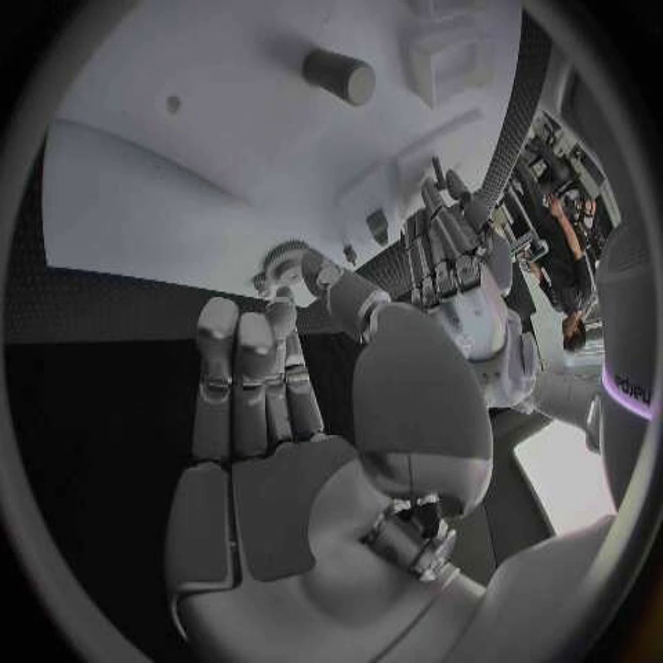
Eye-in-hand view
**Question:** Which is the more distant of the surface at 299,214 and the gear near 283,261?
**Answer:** gear near 283,261

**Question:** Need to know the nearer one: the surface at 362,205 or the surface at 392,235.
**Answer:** surface at 362,205

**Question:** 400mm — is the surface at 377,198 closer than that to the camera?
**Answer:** Yes

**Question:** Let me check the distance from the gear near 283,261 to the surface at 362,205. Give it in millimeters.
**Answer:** 99

